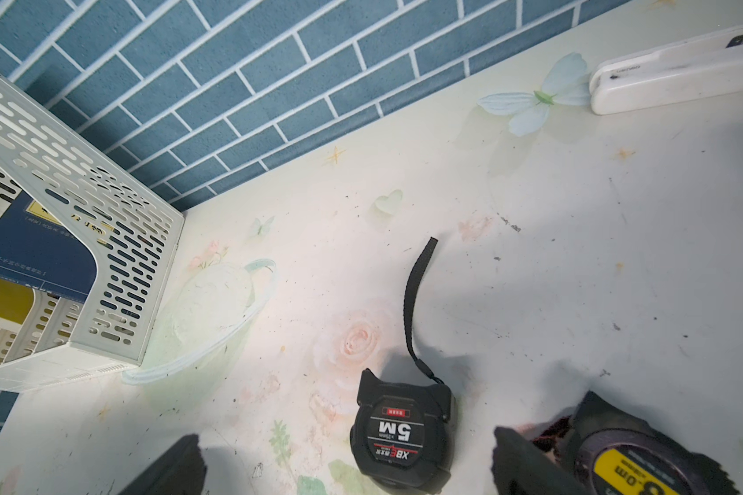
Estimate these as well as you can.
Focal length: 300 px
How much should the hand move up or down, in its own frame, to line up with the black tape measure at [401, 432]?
down by 90 mm
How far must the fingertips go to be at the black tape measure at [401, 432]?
about 122 mm
